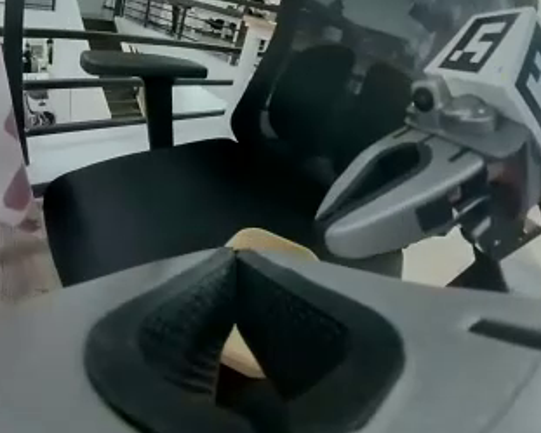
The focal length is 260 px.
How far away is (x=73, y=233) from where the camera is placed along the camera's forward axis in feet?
1.000

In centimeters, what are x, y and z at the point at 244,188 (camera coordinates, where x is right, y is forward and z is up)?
(-4.8, 49.5, 5.1)

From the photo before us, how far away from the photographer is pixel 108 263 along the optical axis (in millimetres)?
293

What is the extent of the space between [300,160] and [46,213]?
48.9 cm

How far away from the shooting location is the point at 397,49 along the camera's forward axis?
414 millimetres

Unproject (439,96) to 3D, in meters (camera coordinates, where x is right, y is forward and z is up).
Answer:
(0.119, 0.154, 0.073)

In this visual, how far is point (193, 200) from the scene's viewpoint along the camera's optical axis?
0.416 metres

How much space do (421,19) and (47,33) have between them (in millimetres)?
1017

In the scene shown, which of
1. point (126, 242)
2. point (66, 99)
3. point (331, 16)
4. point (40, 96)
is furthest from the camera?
point (40, 96)

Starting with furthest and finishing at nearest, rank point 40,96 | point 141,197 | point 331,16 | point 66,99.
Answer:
point 40,96 → point 66,99 → point 331,16 → point 141,197

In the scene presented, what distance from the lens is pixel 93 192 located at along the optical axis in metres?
0.338

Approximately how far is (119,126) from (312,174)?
0.889m

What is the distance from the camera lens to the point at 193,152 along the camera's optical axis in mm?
506

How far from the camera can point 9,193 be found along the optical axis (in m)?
0.268

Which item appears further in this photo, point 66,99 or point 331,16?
point 66,99

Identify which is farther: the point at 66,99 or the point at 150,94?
the point at 66,99

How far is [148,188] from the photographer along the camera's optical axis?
15.35 inches

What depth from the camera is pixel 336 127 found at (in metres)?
0.510

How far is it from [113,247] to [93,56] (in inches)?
10.71

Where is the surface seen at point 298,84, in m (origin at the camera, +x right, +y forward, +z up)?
(0.065, 0.503, 0.272)

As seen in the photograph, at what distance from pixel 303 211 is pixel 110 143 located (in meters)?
0.933

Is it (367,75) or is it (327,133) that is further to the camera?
(327,133)

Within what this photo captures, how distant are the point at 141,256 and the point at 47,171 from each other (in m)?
0.785
